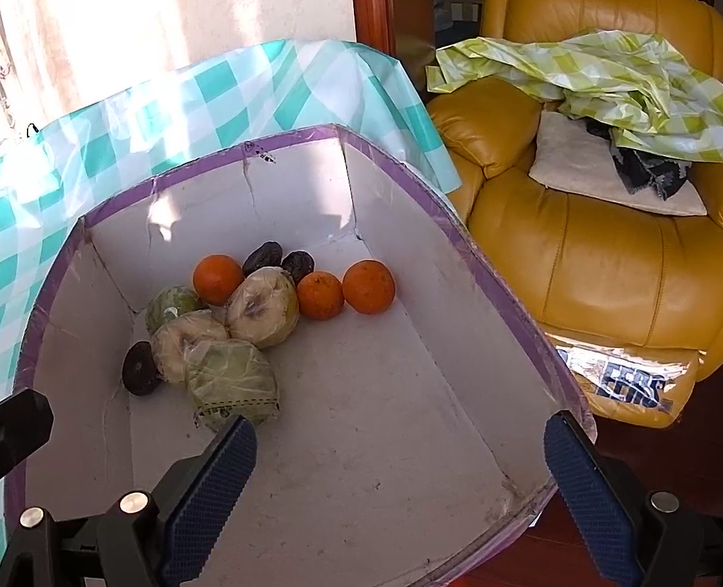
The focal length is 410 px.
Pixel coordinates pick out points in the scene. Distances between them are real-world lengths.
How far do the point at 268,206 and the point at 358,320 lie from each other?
132 mm

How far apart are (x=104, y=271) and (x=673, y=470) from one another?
1166 mm

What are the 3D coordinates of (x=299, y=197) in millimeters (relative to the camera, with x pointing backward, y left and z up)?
(-351, 56, 85)

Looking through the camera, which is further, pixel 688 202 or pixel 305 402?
pixel 688 202

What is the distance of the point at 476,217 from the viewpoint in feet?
2.549

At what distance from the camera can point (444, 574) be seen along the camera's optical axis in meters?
0.089

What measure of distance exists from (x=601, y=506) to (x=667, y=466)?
103.2 centimetres

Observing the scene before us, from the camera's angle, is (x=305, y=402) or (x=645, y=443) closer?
(x=305, y=402)

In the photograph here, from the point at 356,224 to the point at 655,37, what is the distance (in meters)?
1.098

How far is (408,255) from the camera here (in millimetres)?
273

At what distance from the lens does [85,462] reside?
0.194 meters

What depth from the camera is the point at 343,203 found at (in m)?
0.362

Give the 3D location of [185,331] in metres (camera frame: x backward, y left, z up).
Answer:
(-0.286, 0.134, -0.027)

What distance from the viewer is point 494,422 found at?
0.671 feet

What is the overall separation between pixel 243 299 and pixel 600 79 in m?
0.928

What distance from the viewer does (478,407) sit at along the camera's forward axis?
22.1 centimetres

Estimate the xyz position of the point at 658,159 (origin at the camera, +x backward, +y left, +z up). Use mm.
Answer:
(-668, -634, 305)

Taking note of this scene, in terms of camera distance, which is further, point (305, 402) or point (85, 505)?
point (305, 402)

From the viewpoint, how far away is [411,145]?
1.057 ft

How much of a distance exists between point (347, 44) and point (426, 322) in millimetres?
282

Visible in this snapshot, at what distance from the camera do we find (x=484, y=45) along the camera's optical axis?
0.805 meters

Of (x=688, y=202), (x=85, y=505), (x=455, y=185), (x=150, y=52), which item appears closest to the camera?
(x=85, y=505)

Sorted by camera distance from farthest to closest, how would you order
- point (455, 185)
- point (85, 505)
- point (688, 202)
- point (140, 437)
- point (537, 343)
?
1. point (688, 202)
2. point (455, 185)
3. point (140, 437)
4. point (85, 505)
5. point (537, 343)
